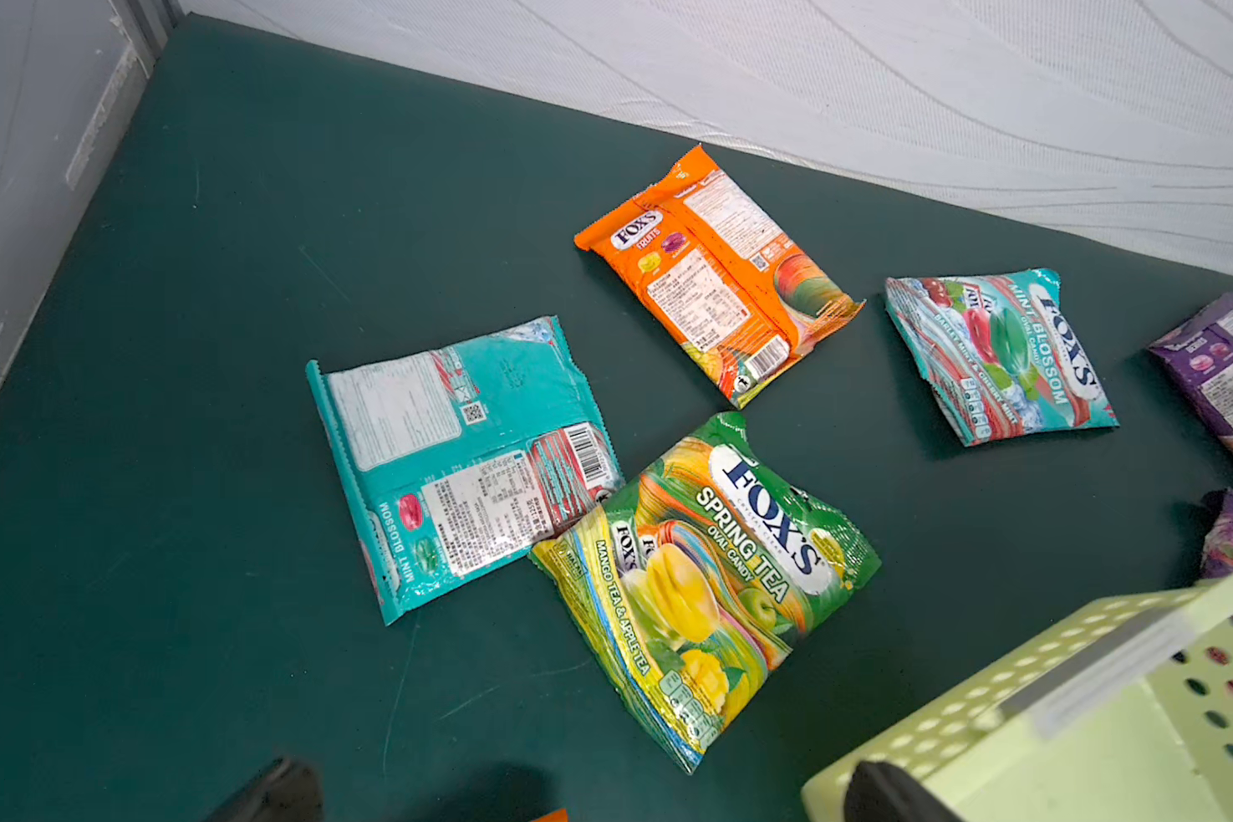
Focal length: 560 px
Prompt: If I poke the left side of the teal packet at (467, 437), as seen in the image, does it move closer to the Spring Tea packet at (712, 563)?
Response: yes

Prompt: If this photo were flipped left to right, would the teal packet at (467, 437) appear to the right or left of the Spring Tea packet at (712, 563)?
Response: right

